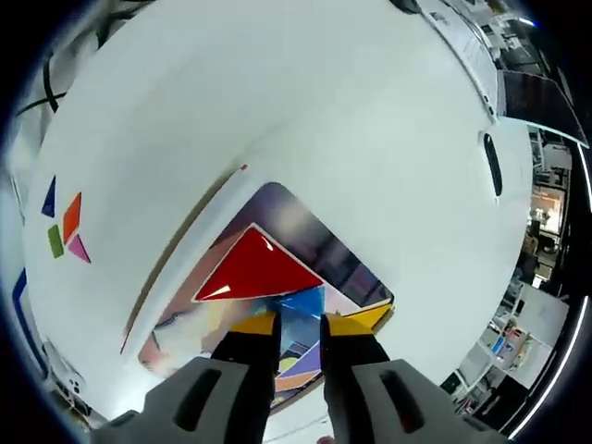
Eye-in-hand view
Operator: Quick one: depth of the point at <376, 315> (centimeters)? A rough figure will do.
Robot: 15 centimeters
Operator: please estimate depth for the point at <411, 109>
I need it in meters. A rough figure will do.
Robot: 0.14 meters
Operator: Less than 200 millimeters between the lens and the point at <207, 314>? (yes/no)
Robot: Yes
